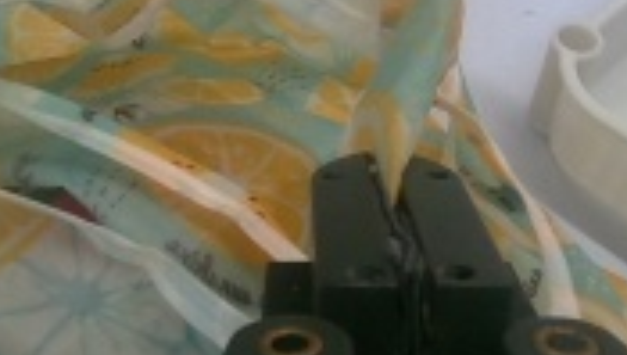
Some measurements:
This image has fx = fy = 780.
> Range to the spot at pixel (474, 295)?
About 0.075 metres from the camera.
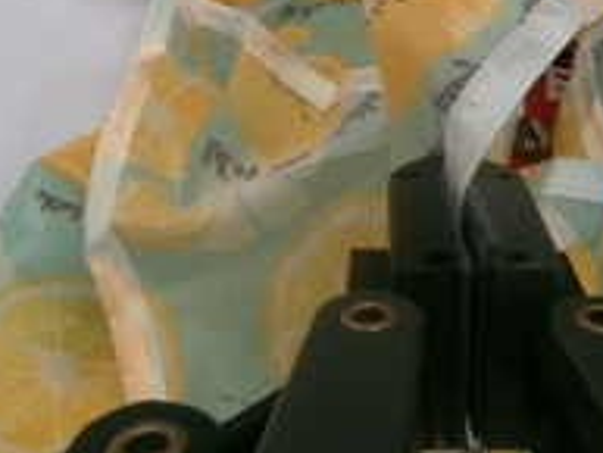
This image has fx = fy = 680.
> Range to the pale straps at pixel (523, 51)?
About 0.119 metres from the camera.
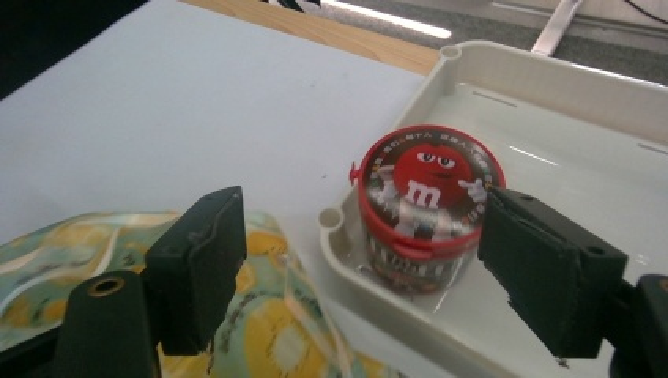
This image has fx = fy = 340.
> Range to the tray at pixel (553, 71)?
About 0.237 metres from the camera.
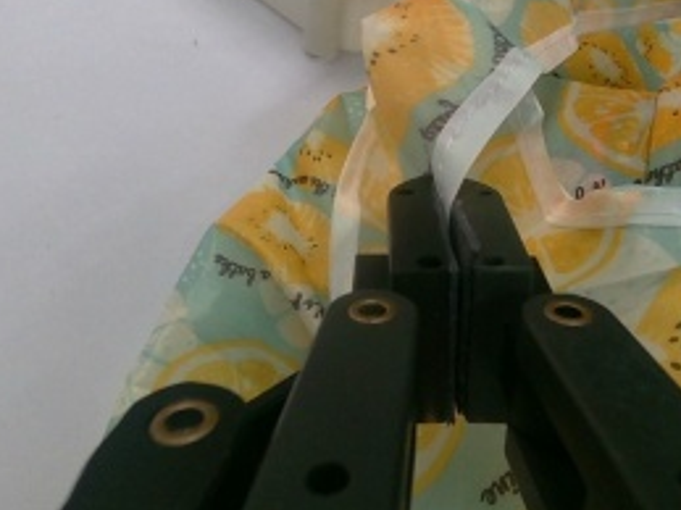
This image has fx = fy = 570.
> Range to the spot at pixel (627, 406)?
About 0.057 metres from the camera.
